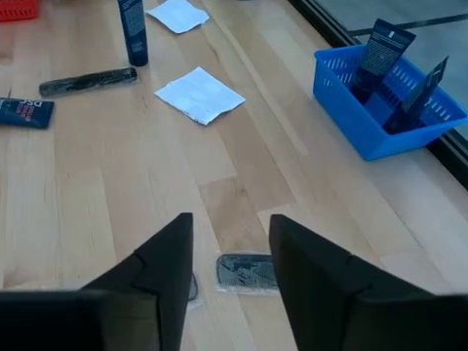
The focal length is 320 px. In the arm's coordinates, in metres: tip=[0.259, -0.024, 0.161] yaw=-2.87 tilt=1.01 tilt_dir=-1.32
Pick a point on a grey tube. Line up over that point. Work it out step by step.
Grey tube: pixel (2, 111)
Where the gripper would land: (211, 332)
Offset right in the picture: about -0.239 m
Offset up in the picture: about 0.221 m
Picture right, in the arm's axes = (cos(yaw), sin(yaw)) = (cos(-2.87), sin(-2.87)) = (-0.963, -0.268)
Picture up, in the arm's axes = (-sin(yaw), cos(yaw)) = (0.268, -0.963)
Move = offset right * picture right + offset up * picture up = -0.239 * (-0.963, -0.268) + 0.221 * (0.268, -0.963) = (0.289, -0.149) m
New position = tip + move = (0.259, -0.024) + (0.289, -0.149) = (0.548, -0.173) m
Length of the move = sqrt(0.289^2 + (-0.149)^2) = 0.325 m
Lined up to begin with (within 0.02 m)? 0.325 >= 0.02, so no
